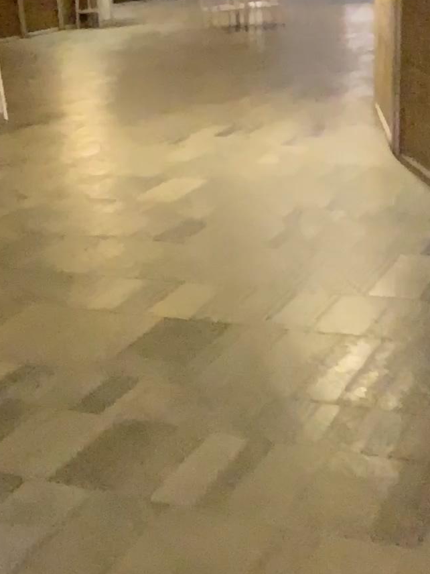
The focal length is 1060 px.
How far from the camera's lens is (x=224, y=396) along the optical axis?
351cm

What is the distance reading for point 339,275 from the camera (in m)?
4.62

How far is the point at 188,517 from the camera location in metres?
2.78

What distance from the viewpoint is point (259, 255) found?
493cm

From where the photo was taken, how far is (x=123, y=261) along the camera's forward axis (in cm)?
495

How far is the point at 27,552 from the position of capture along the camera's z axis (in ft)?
8.62

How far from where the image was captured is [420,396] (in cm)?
346

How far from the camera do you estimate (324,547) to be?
2.62 meters

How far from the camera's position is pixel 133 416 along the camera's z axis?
133 inches
